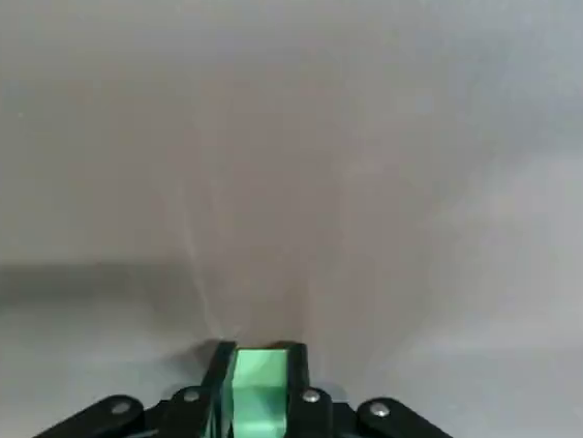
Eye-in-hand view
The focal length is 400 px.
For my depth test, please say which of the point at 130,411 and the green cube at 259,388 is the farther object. The green cube at 259,388
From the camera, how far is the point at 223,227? 0.148 m
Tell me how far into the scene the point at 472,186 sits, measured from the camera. 0.136 m
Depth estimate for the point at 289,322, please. 0.155 m
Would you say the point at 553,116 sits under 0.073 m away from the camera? No
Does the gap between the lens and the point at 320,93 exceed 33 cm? No
